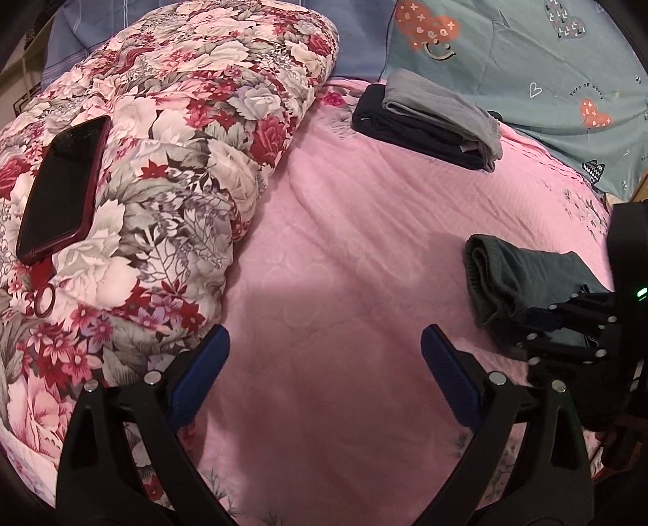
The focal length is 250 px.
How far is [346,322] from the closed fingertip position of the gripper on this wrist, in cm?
6.3

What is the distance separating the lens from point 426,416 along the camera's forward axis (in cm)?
14.7

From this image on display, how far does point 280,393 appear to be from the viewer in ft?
0.507

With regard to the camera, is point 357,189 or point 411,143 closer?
point 357,189

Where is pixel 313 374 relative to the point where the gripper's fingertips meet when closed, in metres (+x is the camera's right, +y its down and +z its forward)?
(-0.007, 0.048, 0.034)

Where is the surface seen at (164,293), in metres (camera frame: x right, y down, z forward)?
(-0.084, 0.019, 0.112)

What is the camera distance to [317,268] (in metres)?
0.216

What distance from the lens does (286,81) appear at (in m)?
0.239

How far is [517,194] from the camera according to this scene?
32.8 cm

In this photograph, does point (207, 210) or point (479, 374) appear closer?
point (479, 374)

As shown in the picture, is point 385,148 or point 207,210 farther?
point 385,148

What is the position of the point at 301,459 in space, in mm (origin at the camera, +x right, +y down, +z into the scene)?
(-15, 136, 128)

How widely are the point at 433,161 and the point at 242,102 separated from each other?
0.935 feet

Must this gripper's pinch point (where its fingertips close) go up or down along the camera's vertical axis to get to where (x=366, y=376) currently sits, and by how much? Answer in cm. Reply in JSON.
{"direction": "down", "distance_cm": 5.2}

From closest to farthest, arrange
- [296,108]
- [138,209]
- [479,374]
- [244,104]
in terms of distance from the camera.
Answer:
[479,374], [138,209], [244,104], [296,108]

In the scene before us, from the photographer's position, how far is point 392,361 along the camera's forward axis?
6.79 inches

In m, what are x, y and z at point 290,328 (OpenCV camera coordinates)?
(-0.025, 0.053, 0.183)

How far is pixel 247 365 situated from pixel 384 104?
0.358 m

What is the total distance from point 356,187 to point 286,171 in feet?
0.282

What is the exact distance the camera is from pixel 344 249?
22.8 centimetres

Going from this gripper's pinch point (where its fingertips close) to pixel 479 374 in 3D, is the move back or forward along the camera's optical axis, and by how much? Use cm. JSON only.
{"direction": "back", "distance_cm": 6.2}

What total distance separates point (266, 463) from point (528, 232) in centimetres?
41.8

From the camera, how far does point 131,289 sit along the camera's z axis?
99mm

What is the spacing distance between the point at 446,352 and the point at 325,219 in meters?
0.184

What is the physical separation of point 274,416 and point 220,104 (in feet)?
0.804

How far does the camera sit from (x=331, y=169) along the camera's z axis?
0.967ft

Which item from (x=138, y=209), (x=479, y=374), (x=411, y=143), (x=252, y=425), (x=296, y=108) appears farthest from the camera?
(x=411, y=143)
